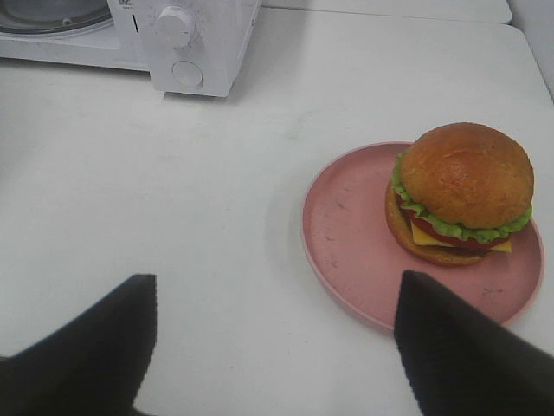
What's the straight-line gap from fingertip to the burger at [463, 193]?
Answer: 10.4 inches
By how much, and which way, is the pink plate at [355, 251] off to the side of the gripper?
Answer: Right 3.1 inches
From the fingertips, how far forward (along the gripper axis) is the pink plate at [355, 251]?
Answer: 10.0 inches
